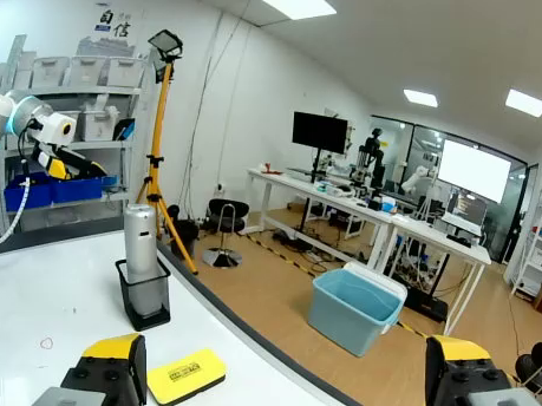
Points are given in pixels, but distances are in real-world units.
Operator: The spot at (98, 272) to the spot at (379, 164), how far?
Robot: 4.02 metres
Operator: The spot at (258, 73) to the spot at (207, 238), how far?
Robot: 2.17 metres
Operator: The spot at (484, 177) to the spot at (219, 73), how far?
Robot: 2.84 metres
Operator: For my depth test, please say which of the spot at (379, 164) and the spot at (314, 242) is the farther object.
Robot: the spot at (379, 164)
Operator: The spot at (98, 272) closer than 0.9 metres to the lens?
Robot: yes
